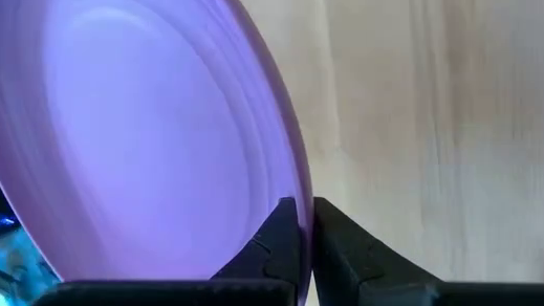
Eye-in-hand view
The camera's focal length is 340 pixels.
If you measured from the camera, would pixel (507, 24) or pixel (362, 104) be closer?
Pixel (507, 24), it seems.
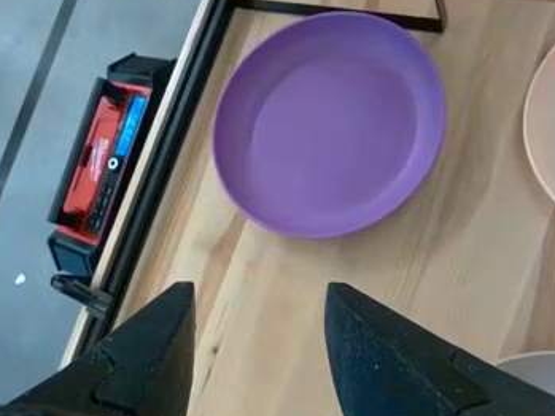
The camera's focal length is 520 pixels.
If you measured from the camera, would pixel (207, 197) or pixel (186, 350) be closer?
Pixel (186, 350), it seems.
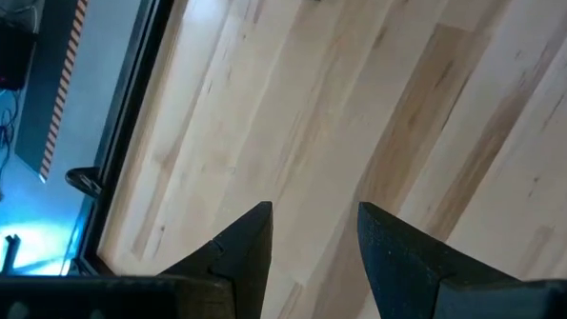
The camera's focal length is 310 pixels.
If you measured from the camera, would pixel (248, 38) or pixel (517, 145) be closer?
Pixel (517, 145), it seems.
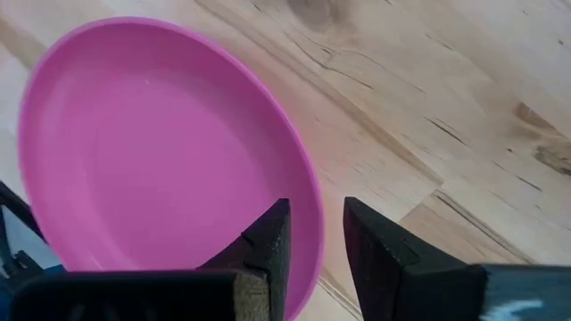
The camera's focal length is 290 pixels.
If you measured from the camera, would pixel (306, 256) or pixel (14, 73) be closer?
Pixel (306, 256), it seems.
